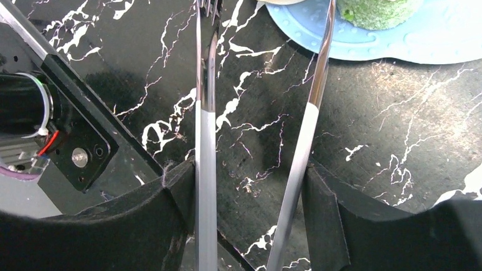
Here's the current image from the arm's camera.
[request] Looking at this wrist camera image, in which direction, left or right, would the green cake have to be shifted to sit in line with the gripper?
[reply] Left.
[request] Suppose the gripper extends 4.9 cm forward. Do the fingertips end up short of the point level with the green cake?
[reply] Yes.
